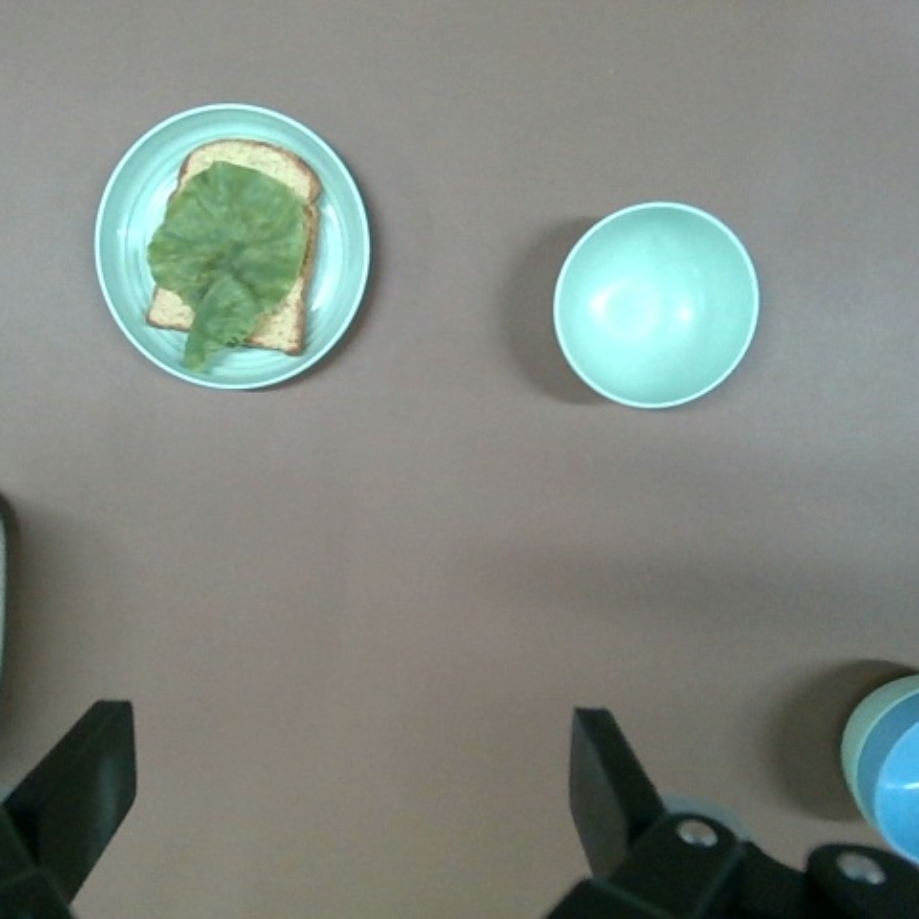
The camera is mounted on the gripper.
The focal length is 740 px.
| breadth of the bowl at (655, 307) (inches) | 5.3 |
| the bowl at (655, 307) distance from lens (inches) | 21.2 |
